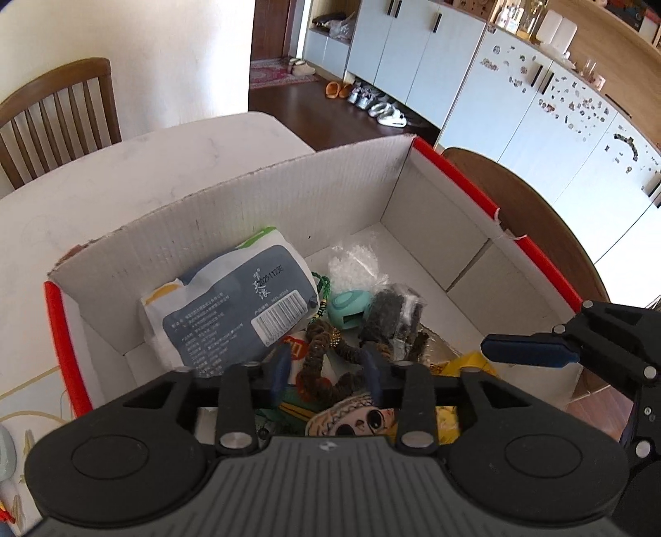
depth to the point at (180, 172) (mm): 313
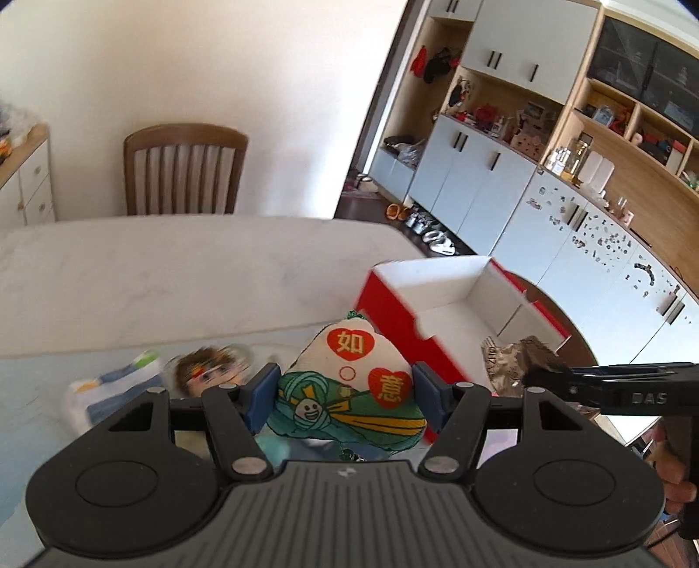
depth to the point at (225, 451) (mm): 63
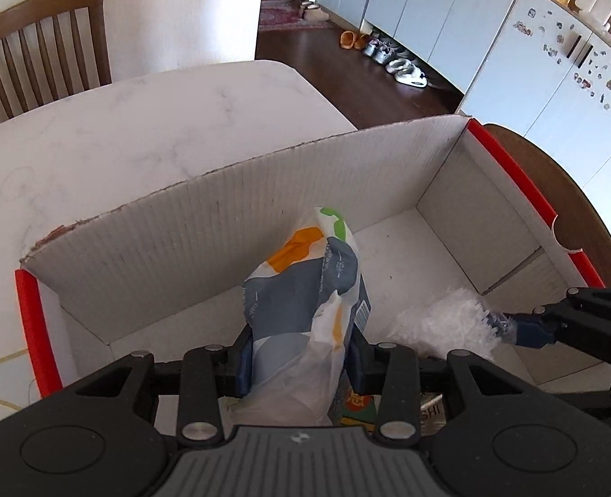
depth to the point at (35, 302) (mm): 107
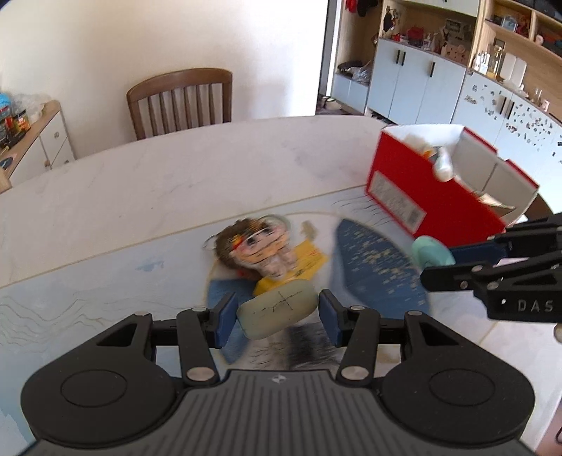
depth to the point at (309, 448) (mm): 37
